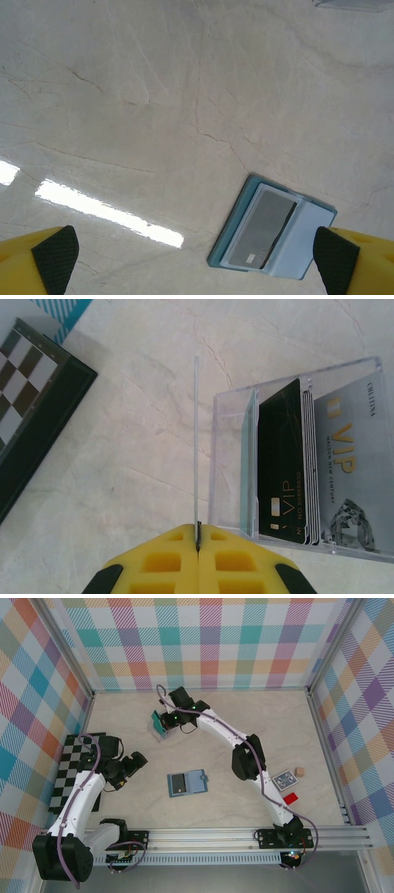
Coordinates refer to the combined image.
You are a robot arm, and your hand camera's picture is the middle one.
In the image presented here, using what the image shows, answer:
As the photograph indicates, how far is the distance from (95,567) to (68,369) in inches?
9.03

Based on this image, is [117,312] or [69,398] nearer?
[69,398]

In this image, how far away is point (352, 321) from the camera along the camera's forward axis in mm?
199

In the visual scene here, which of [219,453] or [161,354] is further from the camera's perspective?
[161,354]

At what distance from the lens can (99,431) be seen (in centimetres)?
29.4

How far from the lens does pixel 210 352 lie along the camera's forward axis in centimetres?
25.2

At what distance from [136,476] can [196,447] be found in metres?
0.073

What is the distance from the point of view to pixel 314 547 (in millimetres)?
122

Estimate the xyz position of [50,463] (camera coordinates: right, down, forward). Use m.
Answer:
(-0.190, 0.021, 0.318)

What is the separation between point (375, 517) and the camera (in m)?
0.113

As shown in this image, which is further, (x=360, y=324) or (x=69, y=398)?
(x=69, y=398)

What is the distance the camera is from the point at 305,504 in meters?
0.125

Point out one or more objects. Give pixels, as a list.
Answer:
- clear panel (196, 440)

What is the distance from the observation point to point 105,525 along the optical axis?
0.838ft

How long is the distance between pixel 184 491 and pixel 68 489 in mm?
158

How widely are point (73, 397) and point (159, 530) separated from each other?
0.207 m

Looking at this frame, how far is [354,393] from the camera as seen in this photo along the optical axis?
0.127 metres

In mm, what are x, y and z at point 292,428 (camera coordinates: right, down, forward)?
(57, -11, 140)
